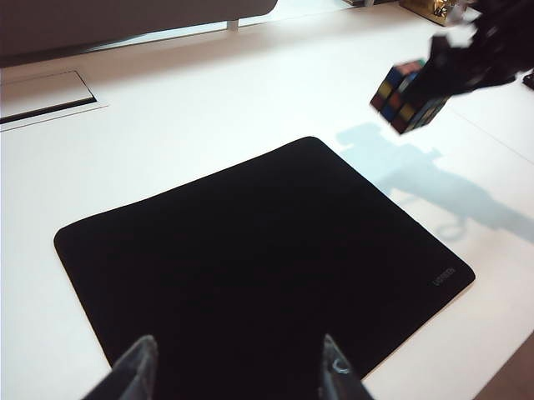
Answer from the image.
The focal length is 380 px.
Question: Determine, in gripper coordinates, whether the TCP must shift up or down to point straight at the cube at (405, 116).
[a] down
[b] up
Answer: [a] down

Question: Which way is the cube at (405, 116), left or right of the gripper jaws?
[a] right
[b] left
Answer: [a] right

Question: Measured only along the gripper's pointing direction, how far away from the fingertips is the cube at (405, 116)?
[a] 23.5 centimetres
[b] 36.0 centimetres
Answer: [b] 36.0 centimetres

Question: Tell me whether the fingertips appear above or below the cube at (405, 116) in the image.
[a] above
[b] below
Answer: [b] below

